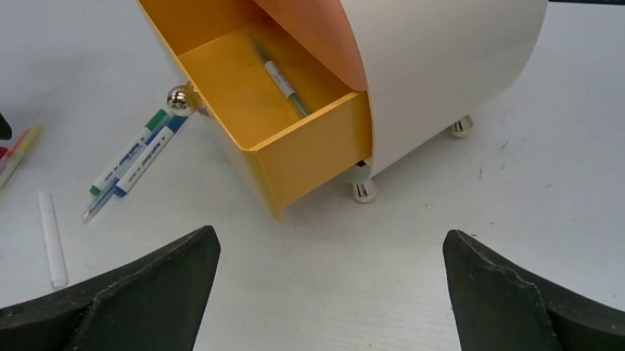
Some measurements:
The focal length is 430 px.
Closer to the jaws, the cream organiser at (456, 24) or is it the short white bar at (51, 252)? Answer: The cream organiser.
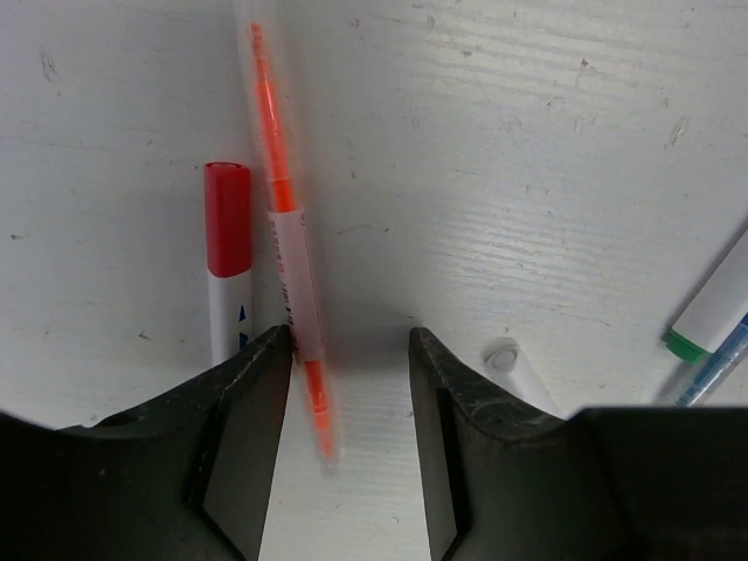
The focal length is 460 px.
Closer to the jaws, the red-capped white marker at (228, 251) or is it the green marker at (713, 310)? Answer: The red-capped white marker.
